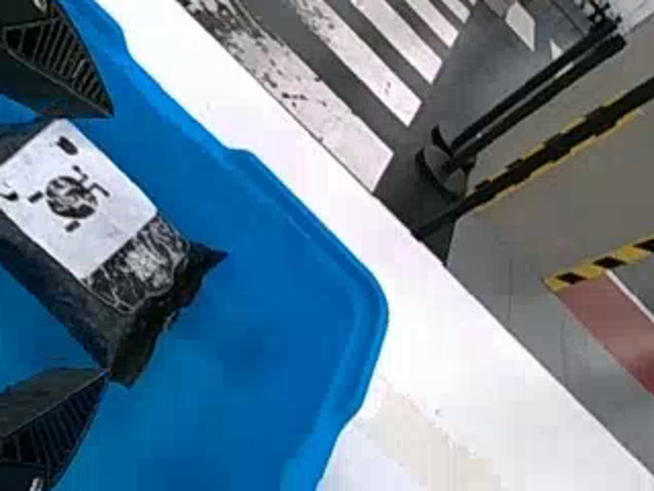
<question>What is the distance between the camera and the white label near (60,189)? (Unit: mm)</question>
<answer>around 203 mm</answer>
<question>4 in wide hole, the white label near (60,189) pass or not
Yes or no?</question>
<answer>yes</answer>
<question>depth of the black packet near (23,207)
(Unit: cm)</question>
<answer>around 19.1 cm</answer>
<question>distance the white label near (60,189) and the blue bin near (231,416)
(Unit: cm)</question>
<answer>around 14.0 cm</answer>
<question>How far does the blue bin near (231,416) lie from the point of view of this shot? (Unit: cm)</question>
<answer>around 22.8 cm</answer>
